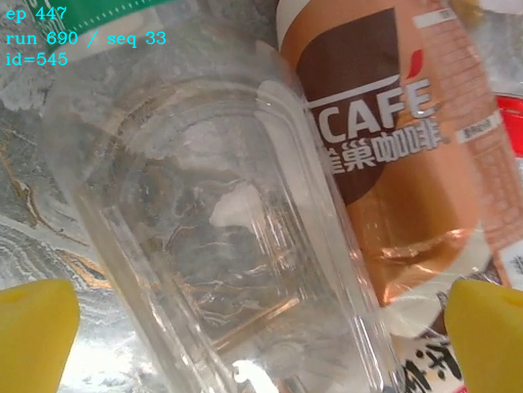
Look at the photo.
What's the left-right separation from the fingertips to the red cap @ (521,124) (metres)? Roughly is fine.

right 0.09

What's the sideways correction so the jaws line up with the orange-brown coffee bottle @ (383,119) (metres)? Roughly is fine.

right 0.03

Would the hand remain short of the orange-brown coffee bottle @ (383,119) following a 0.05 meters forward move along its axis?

no

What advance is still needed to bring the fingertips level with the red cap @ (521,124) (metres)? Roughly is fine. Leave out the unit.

0.05

